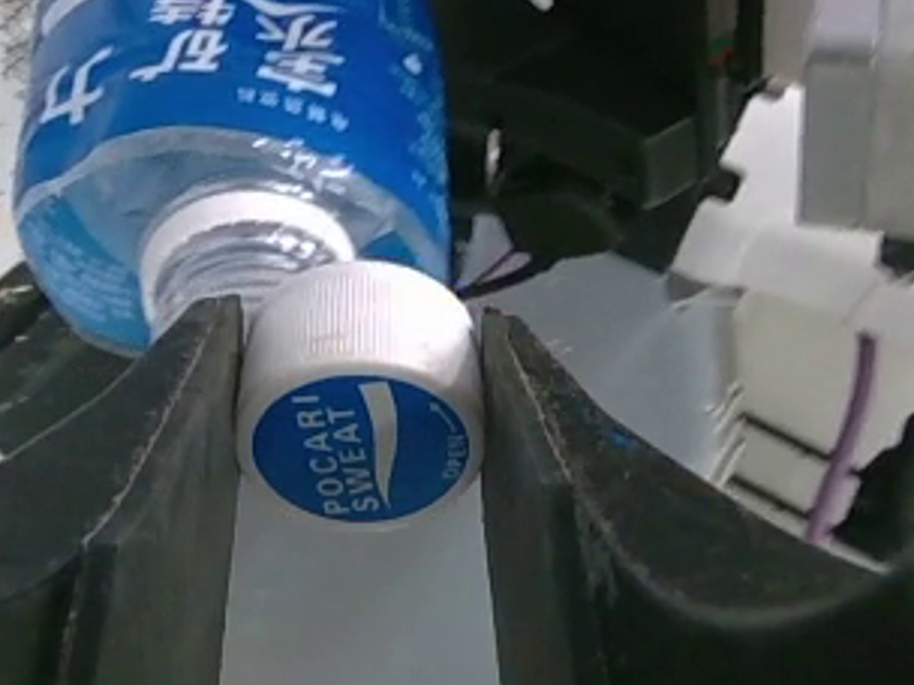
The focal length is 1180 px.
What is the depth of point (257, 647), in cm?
49.9
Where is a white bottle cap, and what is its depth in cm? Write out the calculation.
Position in the image: (359, 401)
Edge pixels: (360, 262), (360, 527)
Size in the image = 527 - 262 = 265 px
Real size ~ 3.1 cm
Depth = focal length * real size / size in the image = 1180 * 3.1 / 265 = 13.8 cm
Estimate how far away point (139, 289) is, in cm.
17.6
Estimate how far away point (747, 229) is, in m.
0.400
